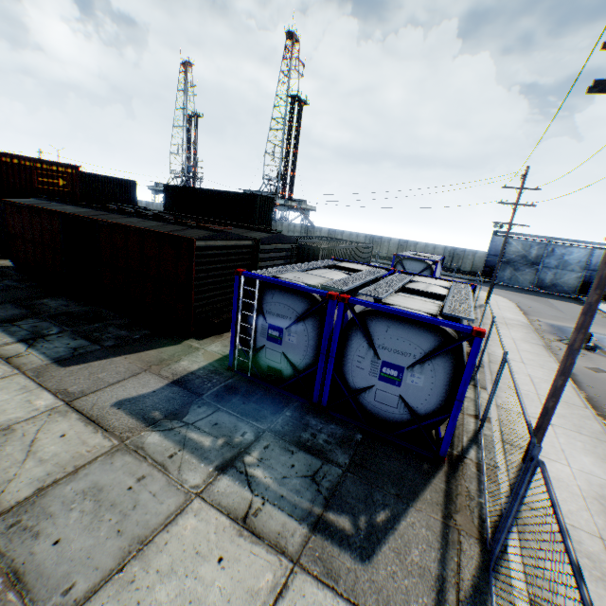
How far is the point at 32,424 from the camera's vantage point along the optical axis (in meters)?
6.00

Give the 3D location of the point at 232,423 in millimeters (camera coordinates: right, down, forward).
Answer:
(-1581, 2705, 6789)

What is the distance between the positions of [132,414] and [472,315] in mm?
7922

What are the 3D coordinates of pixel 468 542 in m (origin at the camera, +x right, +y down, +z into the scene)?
(2.65, 3.83, 4.86)

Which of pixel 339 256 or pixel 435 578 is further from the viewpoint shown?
pixel 339 256

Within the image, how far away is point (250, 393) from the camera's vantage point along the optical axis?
8.00 metres

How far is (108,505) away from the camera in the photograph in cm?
467

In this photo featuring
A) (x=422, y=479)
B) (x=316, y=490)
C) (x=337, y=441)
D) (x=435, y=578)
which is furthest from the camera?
(x=337, y=441)

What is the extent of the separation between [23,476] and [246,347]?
5.04 m

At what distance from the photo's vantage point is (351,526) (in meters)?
4.85

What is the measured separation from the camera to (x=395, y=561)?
442 centimetres

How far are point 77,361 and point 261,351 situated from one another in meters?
5.12

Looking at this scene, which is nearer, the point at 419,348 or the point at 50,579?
the point at 50,579

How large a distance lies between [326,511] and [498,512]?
3185mm

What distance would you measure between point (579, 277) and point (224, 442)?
44.1 metres

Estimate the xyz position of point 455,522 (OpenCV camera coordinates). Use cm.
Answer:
(261, 374, 517)

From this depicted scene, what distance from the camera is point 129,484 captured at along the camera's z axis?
505 cm

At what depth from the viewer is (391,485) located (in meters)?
5.74

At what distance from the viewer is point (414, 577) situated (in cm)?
426

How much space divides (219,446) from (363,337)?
12.5 ft

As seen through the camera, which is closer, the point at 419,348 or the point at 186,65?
the point at 419,348

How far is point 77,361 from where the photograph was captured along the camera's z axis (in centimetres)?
838

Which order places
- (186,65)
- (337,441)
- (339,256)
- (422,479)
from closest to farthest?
(422,479) → (337,441) → (339,256) → (186,65)
